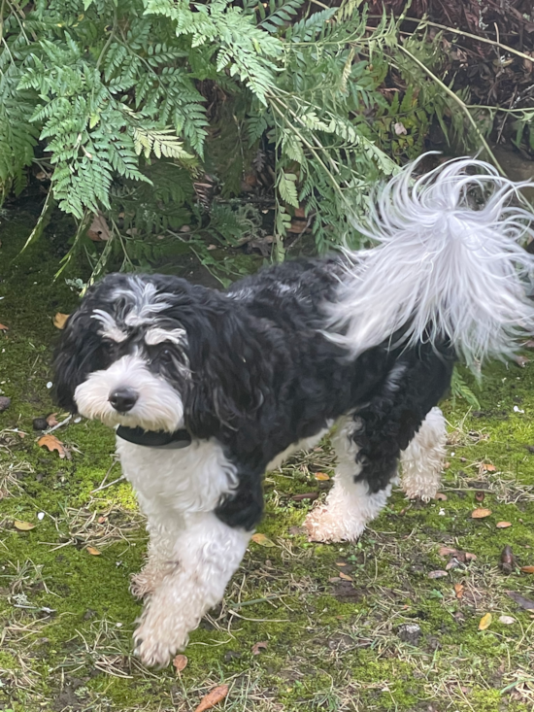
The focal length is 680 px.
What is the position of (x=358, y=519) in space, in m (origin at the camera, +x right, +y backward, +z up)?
(0.44, -3.28, -0.79)

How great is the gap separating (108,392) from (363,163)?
2.07m

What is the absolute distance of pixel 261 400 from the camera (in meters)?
2.37

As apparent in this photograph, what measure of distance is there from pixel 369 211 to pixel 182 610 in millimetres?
1920

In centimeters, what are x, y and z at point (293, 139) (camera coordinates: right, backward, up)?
(13, -332, 106)

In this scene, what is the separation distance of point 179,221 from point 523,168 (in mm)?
3029

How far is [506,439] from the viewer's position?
4.01 metres

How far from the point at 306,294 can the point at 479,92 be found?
3.76 metres

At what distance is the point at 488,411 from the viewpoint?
4.22m

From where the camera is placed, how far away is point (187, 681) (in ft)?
8.55

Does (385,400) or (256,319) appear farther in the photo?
(385,400)

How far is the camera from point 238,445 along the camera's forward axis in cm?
241

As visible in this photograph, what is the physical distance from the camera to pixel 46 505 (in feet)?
10.9

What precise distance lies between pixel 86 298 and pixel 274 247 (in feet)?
5.87

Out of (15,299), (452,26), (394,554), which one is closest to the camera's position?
(394,554)

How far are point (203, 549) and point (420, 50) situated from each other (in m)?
3.51

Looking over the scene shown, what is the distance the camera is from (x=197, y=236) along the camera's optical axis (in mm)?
4203

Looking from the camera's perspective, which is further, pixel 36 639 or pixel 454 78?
pixel 454 78

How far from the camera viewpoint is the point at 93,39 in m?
3.13

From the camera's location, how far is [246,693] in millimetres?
2562

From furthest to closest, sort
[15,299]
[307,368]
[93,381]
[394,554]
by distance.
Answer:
[15,299]
[394,554]
[307,368]
[93,381]

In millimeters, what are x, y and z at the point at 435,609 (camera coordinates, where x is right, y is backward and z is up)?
(739, -2986, -1112)

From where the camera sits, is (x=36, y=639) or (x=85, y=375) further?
(x=36, y=639)
